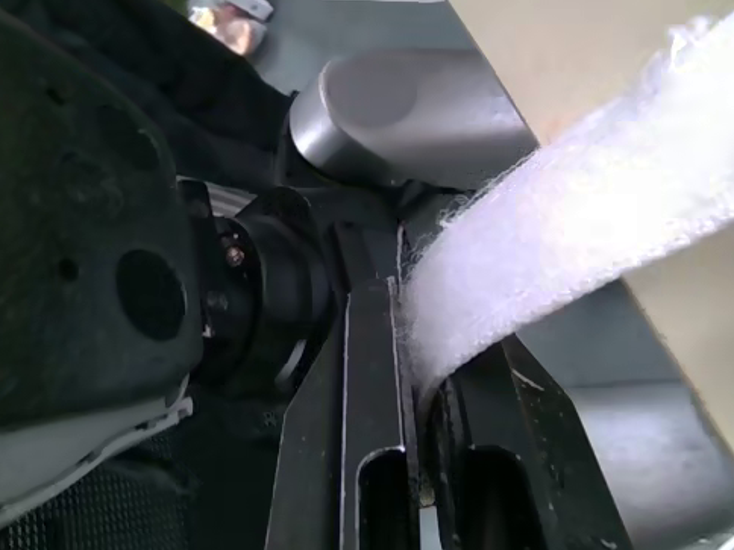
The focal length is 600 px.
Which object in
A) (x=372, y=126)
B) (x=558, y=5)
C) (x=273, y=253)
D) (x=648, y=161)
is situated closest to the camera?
(x=648, y=161)

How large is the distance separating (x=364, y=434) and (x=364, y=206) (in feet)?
0.810

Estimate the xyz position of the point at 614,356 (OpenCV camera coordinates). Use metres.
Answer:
(0.067, 0.022, 0.159)

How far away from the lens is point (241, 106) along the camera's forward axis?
901mm

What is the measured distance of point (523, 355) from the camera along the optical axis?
0.228ft

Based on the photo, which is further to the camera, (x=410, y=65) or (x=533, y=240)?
(x=410, y=65)

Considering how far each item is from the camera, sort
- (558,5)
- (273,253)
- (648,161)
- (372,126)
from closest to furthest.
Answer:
(648,161)
(558,5)
(273,253)
(372,126)

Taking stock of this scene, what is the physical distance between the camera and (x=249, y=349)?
0.727 ft

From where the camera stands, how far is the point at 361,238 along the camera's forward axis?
0.905 feet

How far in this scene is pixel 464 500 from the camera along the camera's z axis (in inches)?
2.56

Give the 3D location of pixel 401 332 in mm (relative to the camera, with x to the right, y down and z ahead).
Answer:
(4, 7, 74)

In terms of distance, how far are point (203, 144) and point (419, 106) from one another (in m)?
0.544

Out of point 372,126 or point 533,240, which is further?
point 372,126

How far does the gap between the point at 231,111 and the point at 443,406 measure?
887mm

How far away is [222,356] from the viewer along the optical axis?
0.700ft

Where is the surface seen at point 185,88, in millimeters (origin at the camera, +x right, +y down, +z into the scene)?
(-259, -267, 834)

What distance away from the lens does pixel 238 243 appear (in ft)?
0.765

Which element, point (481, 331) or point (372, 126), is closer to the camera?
point (481, 331)

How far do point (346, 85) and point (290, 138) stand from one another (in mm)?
46

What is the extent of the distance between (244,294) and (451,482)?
0.552 ft

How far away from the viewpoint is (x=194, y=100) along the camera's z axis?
843 millimetres

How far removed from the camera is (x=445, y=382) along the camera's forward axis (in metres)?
0.069

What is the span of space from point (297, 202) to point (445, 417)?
21.5 cm
